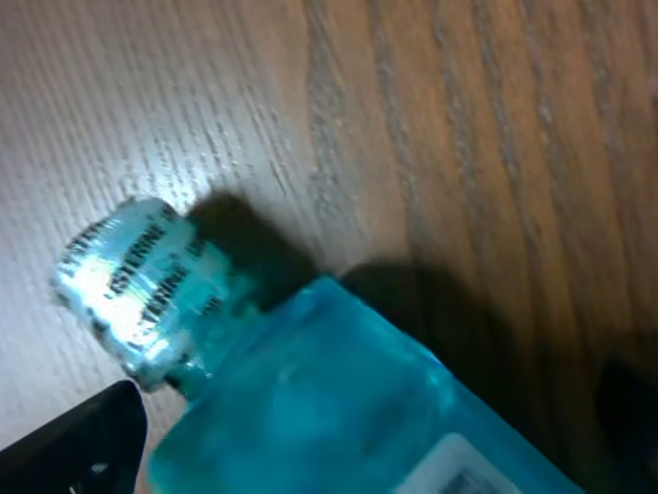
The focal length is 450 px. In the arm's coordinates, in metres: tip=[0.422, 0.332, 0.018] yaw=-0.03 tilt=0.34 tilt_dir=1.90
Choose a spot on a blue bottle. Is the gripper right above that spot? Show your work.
Blue bottle: pixel (331, 410)
Spot straight below the gripper: (355, 408)
Error right in the image ≈ -0.002 m
Error up in the image ≈ 0.006 m
Image right, in the arm's axes = (cos(yaw), sin(yaw)) = (cos(-0.03), sin(-0.03)) = (1.000, -0.030)
Image up, in the arm's axes = (-sin(yaw), cos(yaw)) = (0.030, 1.000)
Move = error right · image right + error up · image up = -0.002 · (1.000, -0.030) + 0.006 · (0.030, 1.000) = (-0.002, 0.006) m
Goal = tip + move = (0.422, 0.332) + (-0.002, 0.006) = (0.420, 0.338) m
Distance to move = √((-0.002)² + 0.006²) = 0.006 m
Lined up (within 0.02 m)? 0.006 < 0.02, so yes
